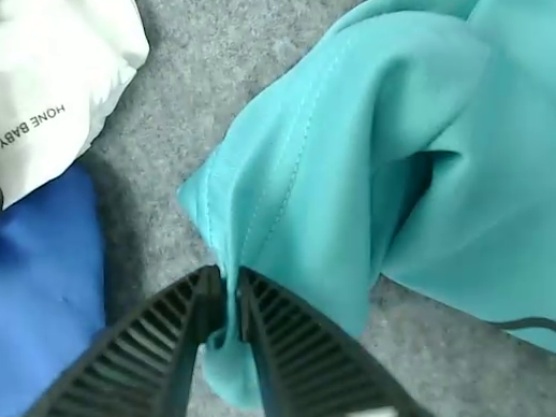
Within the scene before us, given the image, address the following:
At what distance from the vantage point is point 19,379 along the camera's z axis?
0.161 meters

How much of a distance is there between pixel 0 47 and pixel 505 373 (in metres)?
0.209

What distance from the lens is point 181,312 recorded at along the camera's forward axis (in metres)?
0.111

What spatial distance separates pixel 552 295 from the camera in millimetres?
159

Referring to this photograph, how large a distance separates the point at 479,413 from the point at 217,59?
0.527ft

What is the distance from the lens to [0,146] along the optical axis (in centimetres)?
16.7

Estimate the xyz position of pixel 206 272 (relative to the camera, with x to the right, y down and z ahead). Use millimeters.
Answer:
(-19, 17, 127)

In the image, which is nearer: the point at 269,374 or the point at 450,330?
the point at 269,374

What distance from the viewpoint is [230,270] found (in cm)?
13.7

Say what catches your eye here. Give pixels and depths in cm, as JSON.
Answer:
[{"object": "white shirt", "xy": [53, 60], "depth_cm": 16.7}]

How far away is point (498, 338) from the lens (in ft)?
0.566

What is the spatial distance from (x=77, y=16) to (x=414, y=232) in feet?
0.467

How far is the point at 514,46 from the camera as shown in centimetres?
15.7

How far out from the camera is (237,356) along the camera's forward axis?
134mm

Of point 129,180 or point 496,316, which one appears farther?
point 129,180

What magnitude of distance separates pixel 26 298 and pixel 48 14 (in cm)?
10.0

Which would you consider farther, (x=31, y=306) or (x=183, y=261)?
(x=183, y=261)

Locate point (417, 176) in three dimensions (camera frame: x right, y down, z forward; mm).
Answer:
(44, -10, 156)
